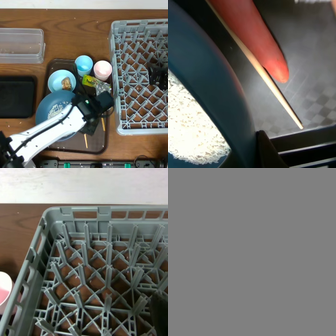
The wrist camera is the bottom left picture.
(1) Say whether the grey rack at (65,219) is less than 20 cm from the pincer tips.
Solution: no
